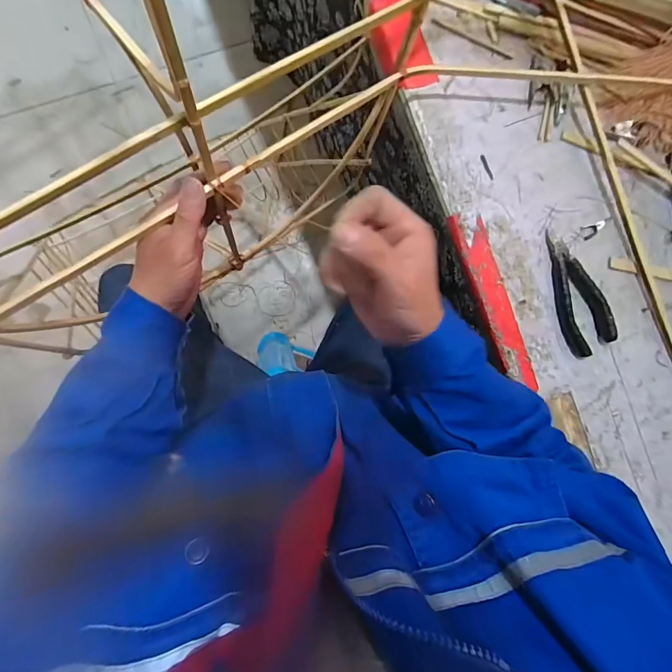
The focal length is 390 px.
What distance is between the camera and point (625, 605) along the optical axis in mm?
201

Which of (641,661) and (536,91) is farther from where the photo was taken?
(536,91)

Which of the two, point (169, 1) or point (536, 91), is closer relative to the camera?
point (536, 91)

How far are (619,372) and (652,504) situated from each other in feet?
0.580

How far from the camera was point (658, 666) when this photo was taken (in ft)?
0.596

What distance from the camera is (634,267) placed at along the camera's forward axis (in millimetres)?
487

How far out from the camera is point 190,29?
120.1 cm

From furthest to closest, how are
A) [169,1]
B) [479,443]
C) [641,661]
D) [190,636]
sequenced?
[169,1] → [479,443] → [190,636] → [641,661]

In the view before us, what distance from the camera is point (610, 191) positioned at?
47.9cm

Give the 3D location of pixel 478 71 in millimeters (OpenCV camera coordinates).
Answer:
(171, -319, 464)

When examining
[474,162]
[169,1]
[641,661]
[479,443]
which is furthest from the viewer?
[169,1]

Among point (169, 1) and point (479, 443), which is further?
point (169, 1)

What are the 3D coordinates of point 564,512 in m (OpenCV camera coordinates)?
(0.152, 0.117, 0.256)

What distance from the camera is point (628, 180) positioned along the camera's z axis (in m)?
0.477

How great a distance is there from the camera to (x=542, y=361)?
47.8 cm

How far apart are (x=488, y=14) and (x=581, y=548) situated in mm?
565

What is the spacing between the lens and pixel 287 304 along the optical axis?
1.181m

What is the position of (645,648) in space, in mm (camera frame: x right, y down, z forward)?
(150, 152, 187)

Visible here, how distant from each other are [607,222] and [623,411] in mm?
239

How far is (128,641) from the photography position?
207 millimetres

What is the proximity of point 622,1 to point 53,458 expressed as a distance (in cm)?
77.8

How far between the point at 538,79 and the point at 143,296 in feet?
1.706

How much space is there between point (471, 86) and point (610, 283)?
0.301m
